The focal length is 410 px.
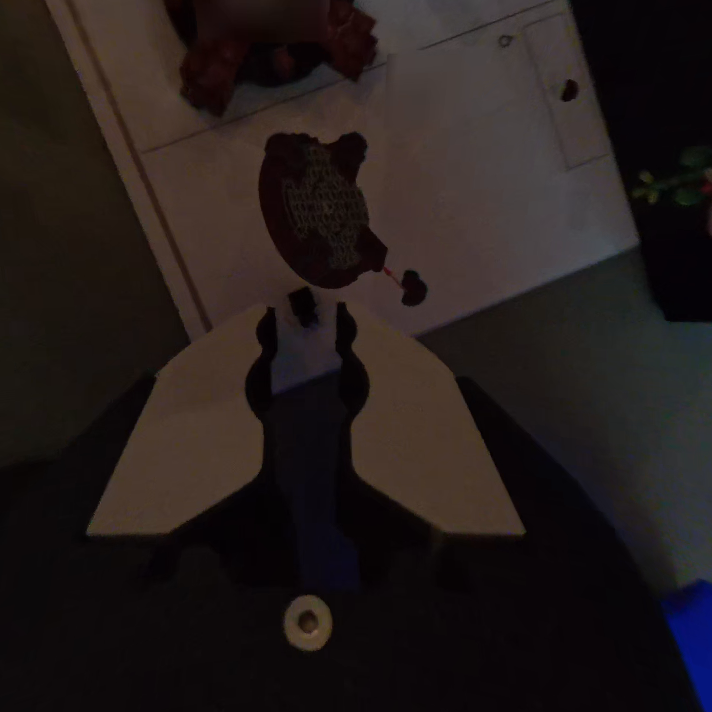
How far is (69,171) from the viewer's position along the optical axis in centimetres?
12.9

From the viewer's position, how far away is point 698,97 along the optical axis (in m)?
0.133

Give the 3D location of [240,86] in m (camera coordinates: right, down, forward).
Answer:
(-0.042, -0.095, 0.138)

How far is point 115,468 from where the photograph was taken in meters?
0.069

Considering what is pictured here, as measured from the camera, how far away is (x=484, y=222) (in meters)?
0.161

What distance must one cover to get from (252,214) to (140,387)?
82 mm

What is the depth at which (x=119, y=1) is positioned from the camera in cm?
12.6

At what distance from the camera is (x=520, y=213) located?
16.3cm

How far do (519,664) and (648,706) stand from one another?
0.050 ft

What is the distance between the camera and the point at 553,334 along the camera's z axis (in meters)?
0.171

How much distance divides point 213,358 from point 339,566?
0.361 ft

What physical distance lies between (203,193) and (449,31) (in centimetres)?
10.7

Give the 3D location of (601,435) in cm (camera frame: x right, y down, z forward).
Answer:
(9.7, 3.1, 18.0)

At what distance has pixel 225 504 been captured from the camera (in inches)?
2.58

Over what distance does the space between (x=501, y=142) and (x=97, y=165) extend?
14.7 centimetres

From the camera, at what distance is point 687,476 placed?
0.190 metres

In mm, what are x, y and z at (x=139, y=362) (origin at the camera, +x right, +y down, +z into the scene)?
(-79, 2, 141)
